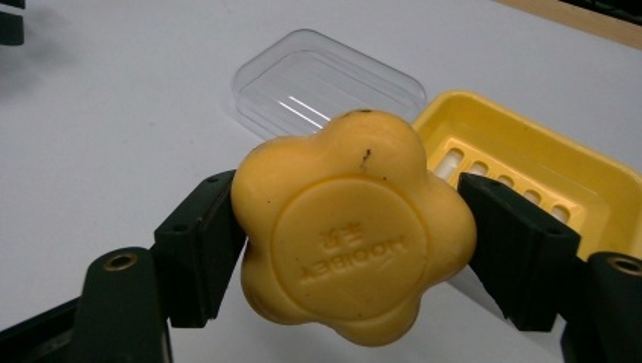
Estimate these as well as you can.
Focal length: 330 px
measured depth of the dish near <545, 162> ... 202 mm
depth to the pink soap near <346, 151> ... not visible
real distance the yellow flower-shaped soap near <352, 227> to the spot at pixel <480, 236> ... 37 mm
